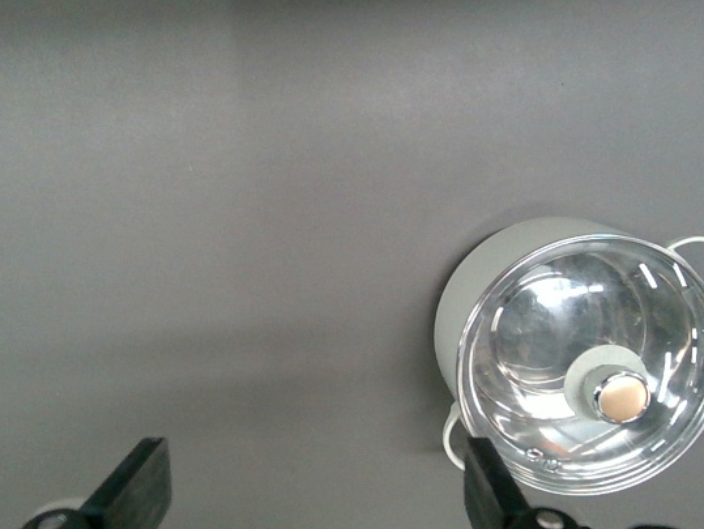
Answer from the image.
Which is farther from the spot the photo was taken from, the spot at column 290, row 465 or the spot at column 631, row 263?
(a) the spot at column 631, row 263
(b) the spot at column 290, row 465
Answer:
(b)
The spot at column 442, row 5 from the spot at column 631, row 263, distance?
(a) 650 mm
(b) 318 mm
Answer:
(b)
how far the spot at column 234, row 135 from the spot at column 240, row 388
(a) 202 mm
(b) 141 mm
(c) 290 mm
Answer:
(c)
How far away from the viewer does the spot at column 442, row 5 sit?
(a) 1125 mm
(b) 2426 mm
(c) 522 mm
Answer:
(c)
i need the depth for the spot at column 110, row 20
(a) 1062 mm
(b) 2167 mm
(c) 4422 mm
(d) 520 mm
Answer:
(d)
Work out how far the spot at column 584, row 136 is from the camera's viewpoint.
(a) 545 mm
(b) 1048 mm
(c) 2015 mm
Answer:
(a)
